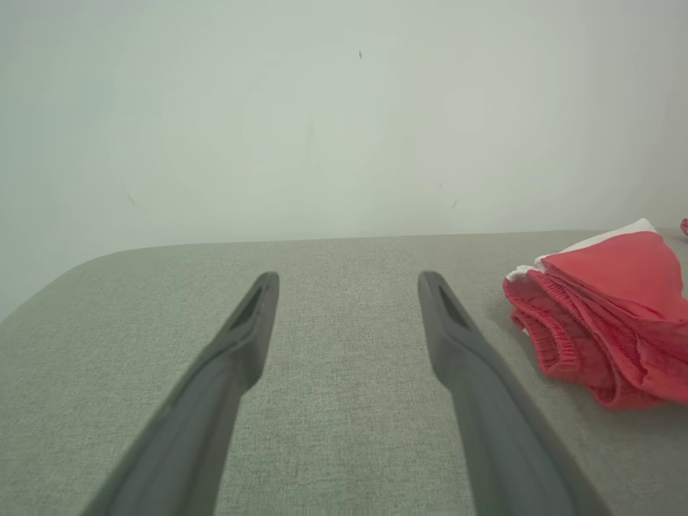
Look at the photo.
camera-to-surface at (116,194) distance: 0.602 meters
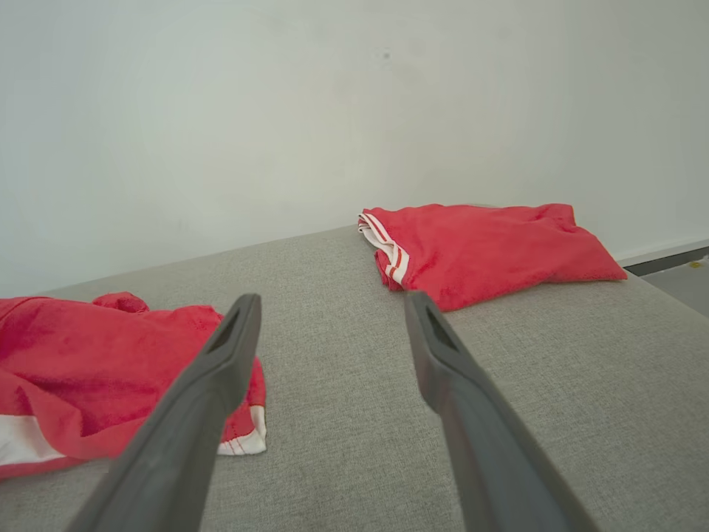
camera-to-surface at (114,139) distance: 0.542 meters
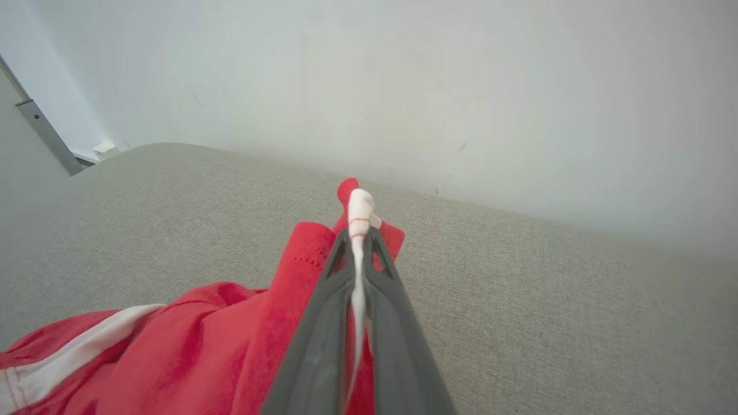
camera-to-surface at (535,42) distance: 0.319 meters
